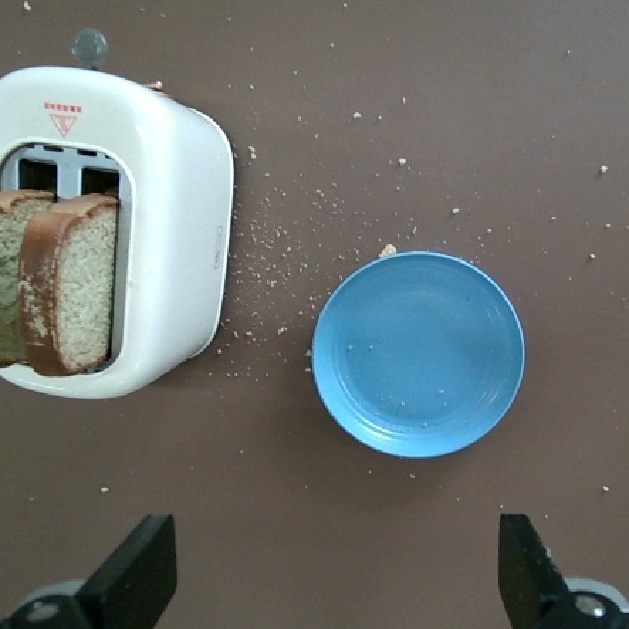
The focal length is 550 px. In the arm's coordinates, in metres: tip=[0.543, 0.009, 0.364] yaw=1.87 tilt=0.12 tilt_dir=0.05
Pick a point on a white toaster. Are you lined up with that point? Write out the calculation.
White toaster: pixel (77, 131)
Spot straight below the gripper: (374, 306)
Gap right in the image ≈ -0.183 m
Gap up in the image ≈ 0.143 m
Image right, in the arm's axes = (cos(yaw), sin(yaw)) = (cos(1.87), sin(1.87)) = (-0.295, 0.956)
Image up, in the arm's axes = (-sin(yaw), cos(yaw)) = (-0.956, -0.295)
Move = gap right * image right + gap up * image up = -0.183 * (-0.295, 0.956) + 0.143 * (-0.956, -0.295) = (-0.083, -0.217) m
Goal = tip + move = (0.543, 0.009) + (-0.083, -0.217) = (0.460, -0.208) m
Length of the move = sqrt((-0.083)^2 + (-0.217)^2) = 0.232 m
Lined up (within 0.02 m)? 0.232 >= 0.02, so no
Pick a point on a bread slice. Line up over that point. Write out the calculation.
Bread slice: pixel (71, 240)
Spot straight below the gripper: (374, 306)
Gap right in the image ≈ -0.163 m
Gap up in the image ≈ 0.078 m
Image right, in the arm's axes = (cos(yaw), sin(yaw)) = (cos(1.87), sin(1.87)) = (-0.295, 0.956)
Image up, in the arm's axes = (-sin(yaw), cos(yaw)) = (-0.956, -0.295)
Move = gap right * image right + gap up * image up = -0.163 * (-0.295, 0.956) + 0.078 * (-0.956, -0.295) = (-0.026, -0.179) m
Goal = tip + move = (0.543, 0.009) + (-0.026, -0.179) = (0.517, -0.170) m
Length of the move = sqrt((-0.026)^2 + (-0.179)^2) = 0.181 m
Lined up before moving (within 0.02 m)? 0.181 >= 0.02, so no
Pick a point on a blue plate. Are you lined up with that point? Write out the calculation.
Blue plate: pixel (418, 344)
Spot straight below the gripper: (374, 306)
Gap right in the image ≈ 0.041 m
Gap up in the image ≈ -0.039 m
Image right, in the arm's axes = (cos(yaw), sin(yaw)) = (cos(1.87), sin(1.87)) = (-0.295, 0.956)
Image up, in the arm's axes = (-sin(yaw), cos(yaw)) = (-0.956, -0.295)
Move = gap right * image right + gap up * image up = 0.041 * (-0.295, 0.956) + (-0.039) * (-0.956, -0.295) = (0.025, 0.051) m
Goal = tip + move = (0.543, 0.009) + (0.025, 0.051) = (0.568, 0.060) m
Length of the move = sqrt(0.025^2 + 0.051^2) = 0.057 m
Lined up (within 0.02 m)? 0.057 >= 0.02, so no
